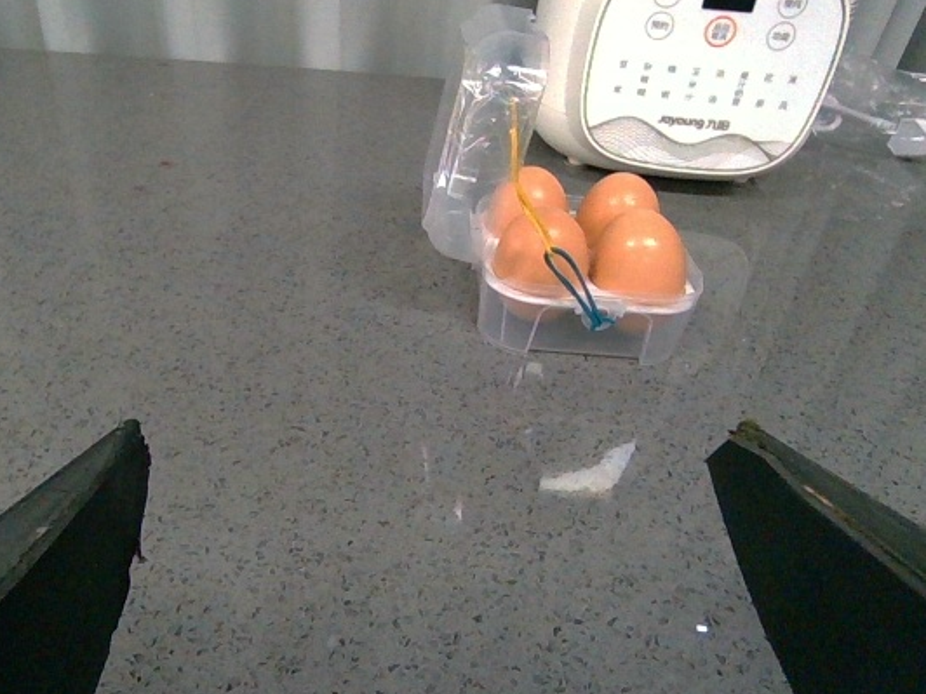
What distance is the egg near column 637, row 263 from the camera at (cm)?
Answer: around 30.7 centimetres
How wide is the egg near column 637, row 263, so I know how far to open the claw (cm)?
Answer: around 4.0 centimetres
